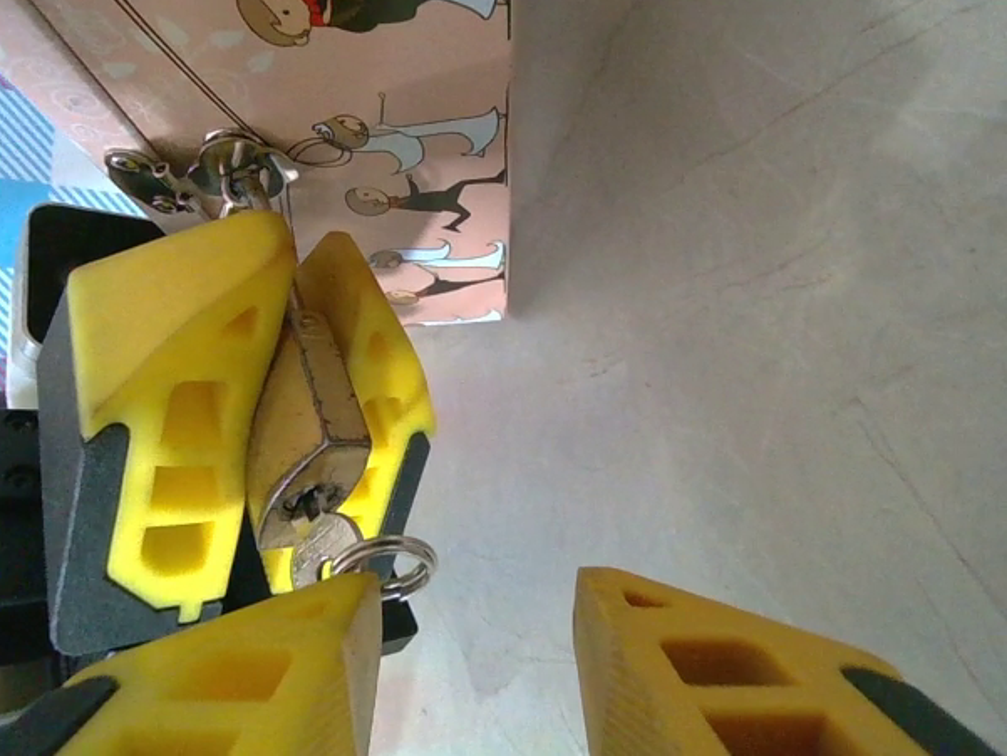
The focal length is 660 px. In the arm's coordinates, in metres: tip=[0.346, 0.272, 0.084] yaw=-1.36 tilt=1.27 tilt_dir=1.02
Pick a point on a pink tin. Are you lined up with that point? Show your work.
Pink tin: pixel (322, 52)
Where the gripper would land if lowered vertically: (829, 583)
Gap right in the picture ≈ -0.004 m
Gap up in the picture ≈ 0.089 m
Picture right, in the arm's axes = (cos(yaw), sin(yaw)) = (cos(-1.36), sin(-1.36)) = (0.209, -0.978)
Picture up, in the arm's axes = (-sin(yaw), cos(yaw)) = (0.978, 0.209)
Move = gap right × picture right + gap up × picture up = -0.004 × (0.209, -0.978) + 0.089 × (0.978, 0.209) = (0.086, 0.023) m
Goal = tip + move = (0.346, 0.272) + (0.086, 0.023) = (0.432, 0.295) m
Length of the move = √(0.086² + 0.023²) = 0.089 m
Lined up (within 0.02 m)? 0.089 ≥ 0.02, so no
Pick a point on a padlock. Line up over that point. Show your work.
Padlock: pixel (307, 429)
Where the gripper would land if lowered vertically: (829, 583)
Gap right in the picture ≈ -0.003 m
Gap up in the picture ≈ 0.024 m
Picture right, in the arm's axes = (cos(yaw), sin(yaw)) = (cos(-1.36), sin(-1.36)) = (0.209, -0.978)
Picture up, in the arm's axes = (-sin(yaw), cos(yaw)) = (0.978, 0.209)
Move = gap right × picture right + gap up × picture up = -0.003 × (0.209, -0.978) + 0.024 × (0.978, 0.209) = (0.023, 0.008) m
Goal = tip + move = (0.346, 0.272) + (0.023, 0.008) = (0.369, 0.280) m
Length of the move = √(0.023² + 0.008²) = 0.024 m
Lined up before moving (within 0.02 m)? 0.024 ≥ 0.02, so no
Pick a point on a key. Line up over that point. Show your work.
Key: pixel (324, 542)
Where the gripper would land if lowered vertically: (829, 583)
Gap right in the picture ≈ -0.026 m
Gap up in the picture ≈ 0.009 m
Picture right, in the arm's axes = (cos(yaw), sin(yaw)) = (cos(-1.36), sin(-1.36)) = (0.209, -0.978)
Picture up, in the arm's axes = (-sin(yaw), cos(yaw)) = (0.978, 0.209)
Move = gap right × picture right + gap up × picture up = -0.026 × (0.209, -0.978) + 0.009 × (0.978, 0.209) = (0.003, 0.027) m
Goal = tip + move = (0.346, 0.272) + (0.003, 0.027) = (0.349, 0.299) m
Length of the move = √(0.003² + 0.027²) = 0.027 m
Lined up before moving (within 0.02 m)? 0.027 ≥ 0.02, so no
